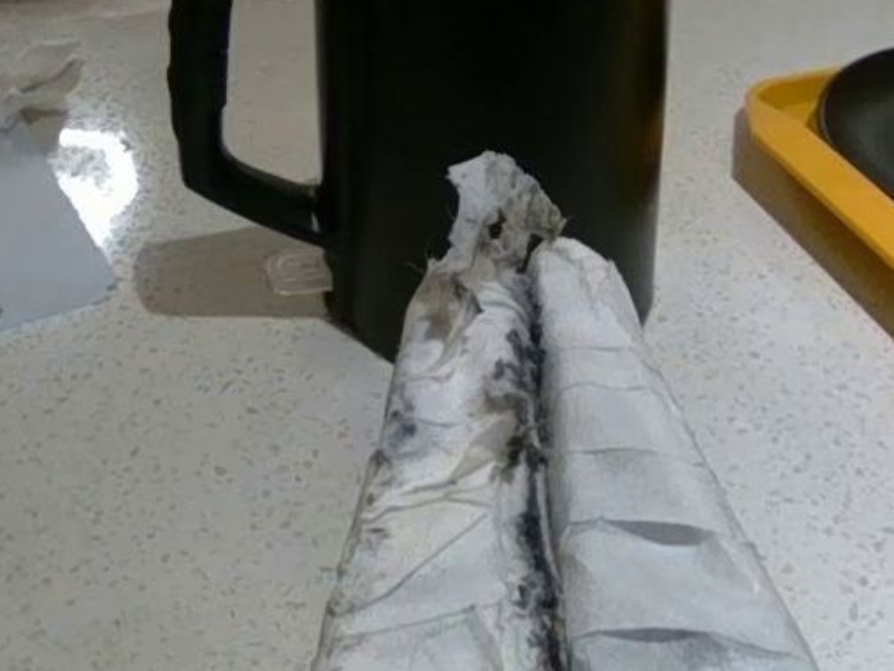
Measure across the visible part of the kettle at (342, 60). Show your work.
Real size ≈ 17.7 cm
Edge pixels: (168, 35), (664, 106)
Size in the image = √((664 - 168)² + (106 - 35)²) = 501 px
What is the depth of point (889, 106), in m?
0.584
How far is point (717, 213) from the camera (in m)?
0.538
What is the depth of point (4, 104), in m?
0.606
